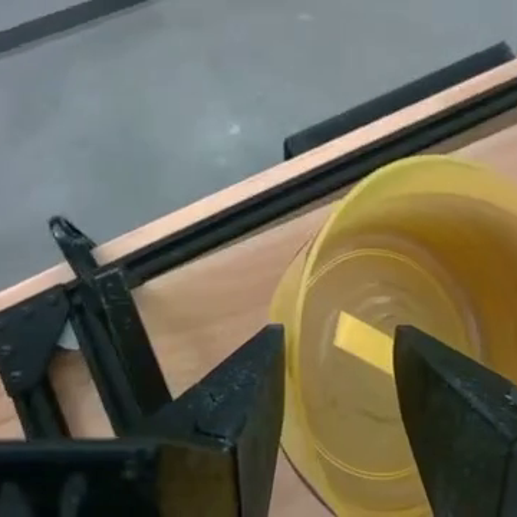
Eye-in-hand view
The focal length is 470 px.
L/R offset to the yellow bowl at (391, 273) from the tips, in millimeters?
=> Roughly 19 mm to the right.
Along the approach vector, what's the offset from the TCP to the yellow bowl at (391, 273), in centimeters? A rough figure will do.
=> The yellow bowl at (391, 273): 4 cm.
